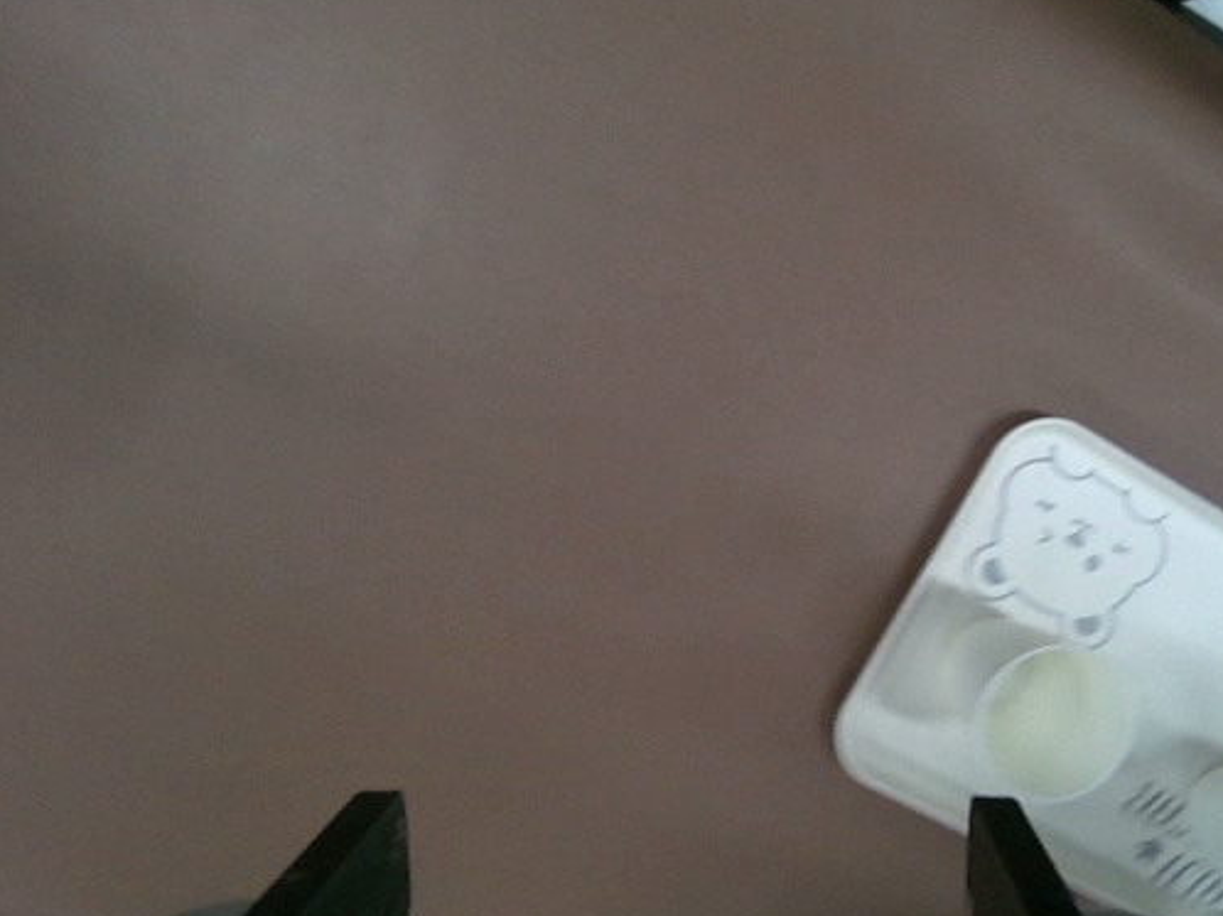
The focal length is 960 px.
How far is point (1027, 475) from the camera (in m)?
0.503
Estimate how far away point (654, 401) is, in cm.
48.2
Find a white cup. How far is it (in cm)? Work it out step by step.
Position in the image: (1052, 728)
Edge pixels: (1026, 627), (1069, 796)
Span in pixels = sqrt((1069 - 1026)^2 + (796 - 627)^2) = 174 px
True span ≈ 8.8 cm
Distance from the camera = focal length * true span / span in pixels = 960 * 8.8 / 174 = 48.6 cm
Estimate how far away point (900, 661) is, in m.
0.508
